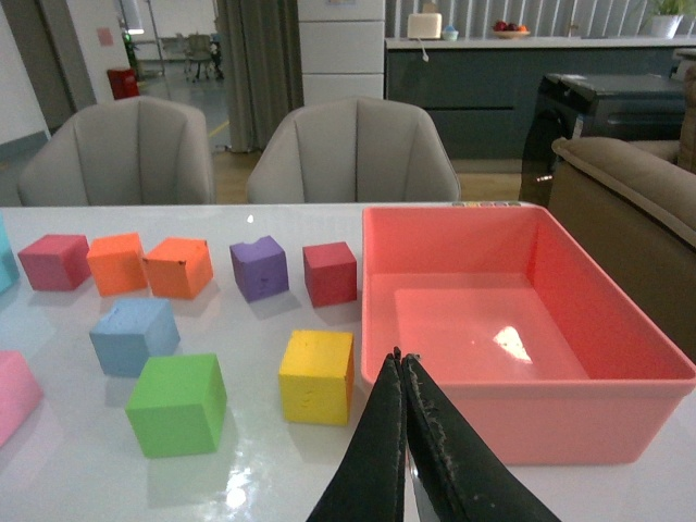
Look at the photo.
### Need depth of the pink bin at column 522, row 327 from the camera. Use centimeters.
I'd say 52.8 centimeters.

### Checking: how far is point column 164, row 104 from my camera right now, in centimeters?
Close to 104.3 centimeters.

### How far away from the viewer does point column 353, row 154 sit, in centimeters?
Roughly 107.5 centimeters from the viewpoint.

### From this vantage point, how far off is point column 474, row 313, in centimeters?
I'd estimate 55.6 centimeters.

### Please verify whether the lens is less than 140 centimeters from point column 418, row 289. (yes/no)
Yes.

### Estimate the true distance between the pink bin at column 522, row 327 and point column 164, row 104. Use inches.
~37.7 inches

